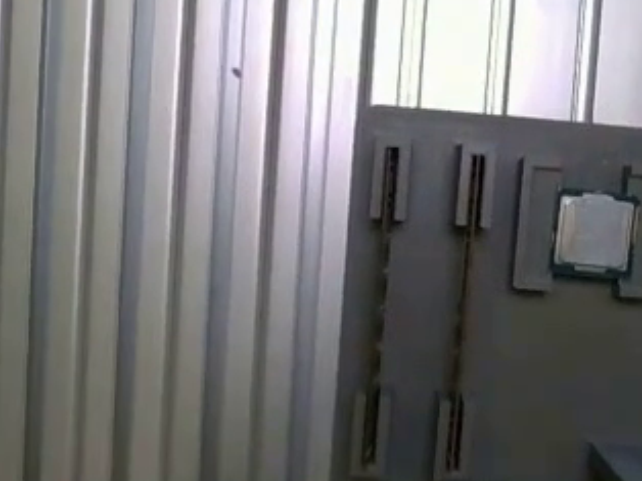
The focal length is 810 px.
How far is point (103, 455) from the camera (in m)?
0.364
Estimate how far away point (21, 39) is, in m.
0.351
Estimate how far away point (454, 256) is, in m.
0.357
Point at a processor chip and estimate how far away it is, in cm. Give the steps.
Location: (598, 224)
Edge pixels: (591, 275), (598, 193)
Apparent size = √((598 − 591)² + (275 − 193)²) = 82 px
Actual size ≈ 3.5 cm
Depth = focal length × actual size ÷ apparent size = 810 × 3.5 ÷ 82 = 34.6 cm
